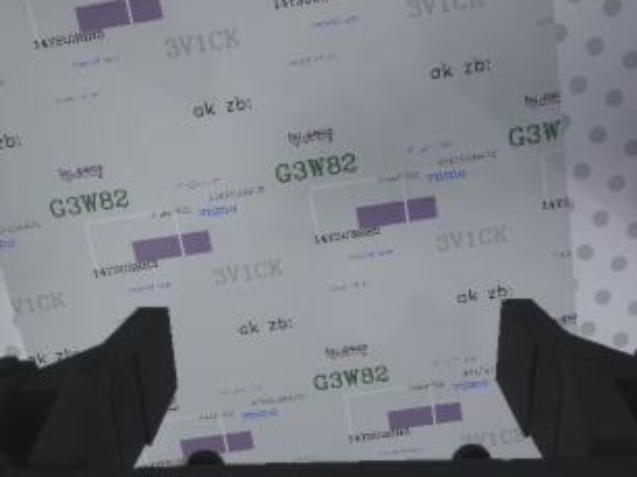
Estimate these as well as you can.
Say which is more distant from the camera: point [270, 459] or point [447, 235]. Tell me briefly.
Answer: Point [270, 459] is farther.
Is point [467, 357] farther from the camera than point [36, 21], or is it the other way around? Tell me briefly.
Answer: Point [467, 357].
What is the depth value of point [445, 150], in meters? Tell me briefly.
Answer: Looks like 0.166 m.
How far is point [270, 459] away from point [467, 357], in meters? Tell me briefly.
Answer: The distance is about 0.089 m.
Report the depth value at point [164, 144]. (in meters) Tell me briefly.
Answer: It's 0.169 m away.
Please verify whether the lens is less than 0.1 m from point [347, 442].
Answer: no
